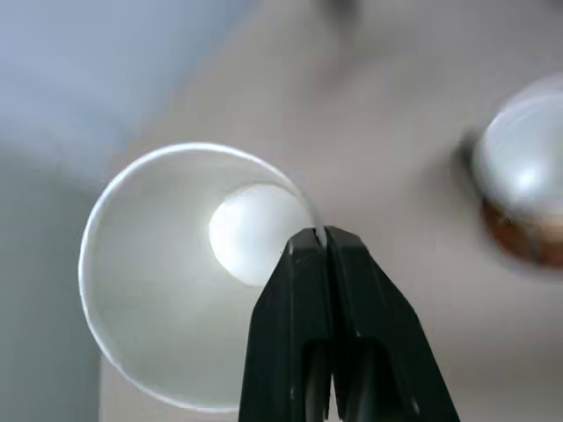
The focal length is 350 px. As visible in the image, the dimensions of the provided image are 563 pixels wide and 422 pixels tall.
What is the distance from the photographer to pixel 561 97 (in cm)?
19.0

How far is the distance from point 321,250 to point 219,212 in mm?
91

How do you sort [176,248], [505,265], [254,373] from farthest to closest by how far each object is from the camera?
1. [505,265]
2. [176,248]
3. [254,373]

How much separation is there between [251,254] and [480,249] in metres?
0.23

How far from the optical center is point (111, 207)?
100 millimetres

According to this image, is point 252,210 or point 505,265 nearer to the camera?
point 252,210

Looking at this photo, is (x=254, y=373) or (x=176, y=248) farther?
(x=176, y=248)

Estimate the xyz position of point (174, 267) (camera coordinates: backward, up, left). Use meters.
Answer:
(-0.144, -0.023, 0.044)

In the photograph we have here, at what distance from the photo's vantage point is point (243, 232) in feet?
0.53

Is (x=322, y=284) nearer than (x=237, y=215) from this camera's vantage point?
Yes

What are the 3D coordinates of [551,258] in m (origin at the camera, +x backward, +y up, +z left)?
(-0.255, -0.034, -0.201)

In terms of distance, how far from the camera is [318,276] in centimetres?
6.9

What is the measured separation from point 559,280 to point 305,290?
0.28 m

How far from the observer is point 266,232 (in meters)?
0.16

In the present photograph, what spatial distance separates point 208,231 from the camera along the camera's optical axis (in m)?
0.16

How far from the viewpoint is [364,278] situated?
6.9 centimetres

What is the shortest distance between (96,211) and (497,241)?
300 millimetres

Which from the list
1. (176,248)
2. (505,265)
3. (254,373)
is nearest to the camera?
(254,373)

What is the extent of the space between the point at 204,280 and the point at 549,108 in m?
0.21

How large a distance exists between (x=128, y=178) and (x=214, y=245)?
0.07 meters

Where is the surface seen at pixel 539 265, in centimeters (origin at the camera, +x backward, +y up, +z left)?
(-26.4, -4.1, -19.9)

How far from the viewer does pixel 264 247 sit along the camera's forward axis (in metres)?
0.16

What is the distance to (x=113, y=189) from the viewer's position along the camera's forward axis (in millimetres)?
96
